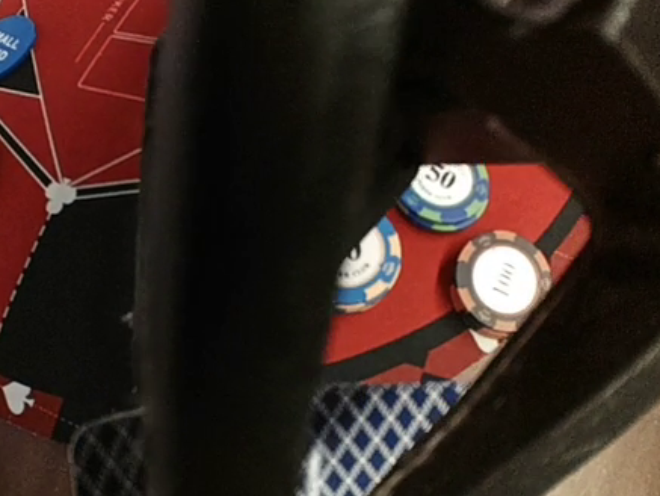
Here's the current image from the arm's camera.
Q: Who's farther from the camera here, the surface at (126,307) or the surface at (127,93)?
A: The surface at (127,93)
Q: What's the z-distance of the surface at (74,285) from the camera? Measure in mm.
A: About 188 millimetres
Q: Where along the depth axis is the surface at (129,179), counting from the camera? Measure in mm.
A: About 205 millimetres
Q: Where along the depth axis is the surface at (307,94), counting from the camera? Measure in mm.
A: About 23 millimetres
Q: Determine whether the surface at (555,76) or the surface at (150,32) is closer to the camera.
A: The surface at (555,76)
